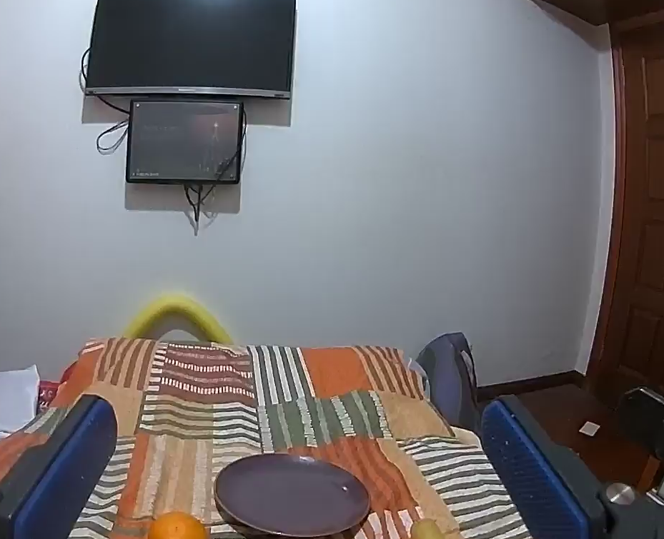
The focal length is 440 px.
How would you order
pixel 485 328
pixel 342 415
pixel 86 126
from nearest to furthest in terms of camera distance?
pixel 342 415 → pixel 86 126 → pixel 485 328

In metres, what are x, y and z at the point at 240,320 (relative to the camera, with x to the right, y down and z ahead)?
(-0.342, 0.191, 1.619)

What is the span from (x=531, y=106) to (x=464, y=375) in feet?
4.16

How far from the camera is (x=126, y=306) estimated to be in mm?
1481

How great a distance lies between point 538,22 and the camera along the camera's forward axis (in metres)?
1.78

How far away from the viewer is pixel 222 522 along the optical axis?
44.0 cm

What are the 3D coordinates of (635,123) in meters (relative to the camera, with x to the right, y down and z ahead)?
(1.578, -0.744, 1.776)

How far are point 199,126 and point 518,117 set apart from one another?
54.87 inches

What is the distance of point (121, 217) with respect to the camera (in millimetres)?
1424

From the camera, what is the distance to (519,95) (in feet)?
5.90

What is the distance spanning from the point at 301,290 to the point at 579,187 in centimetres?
152.5

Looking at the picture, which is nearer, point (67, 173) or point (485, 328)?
point (67, 173)

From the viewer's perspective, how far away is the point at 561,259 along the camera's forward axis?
203.1 centimetres

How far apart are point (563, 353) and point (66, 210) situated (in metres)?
2.48

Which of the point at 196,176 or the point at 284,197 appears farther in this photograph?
the point at 284,197

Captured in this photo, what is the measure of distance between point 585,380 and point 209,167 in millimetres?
2212

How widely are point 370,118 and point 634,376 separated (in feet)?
5.90

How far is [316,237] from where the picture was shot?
164.2 centimetres

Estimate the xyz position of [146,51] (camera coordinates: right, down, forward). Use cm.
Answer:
(-62.0, -75.3, 127.2)

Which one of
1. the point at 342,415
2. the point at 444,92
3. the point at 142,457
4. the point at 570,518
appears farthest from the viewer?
the point at 444,92

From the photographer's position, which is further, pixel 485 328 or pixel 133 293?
pixel 485 328

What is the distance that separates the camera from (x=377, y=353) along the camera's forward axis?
93.1 cm

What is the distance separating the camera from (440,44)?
1649mm
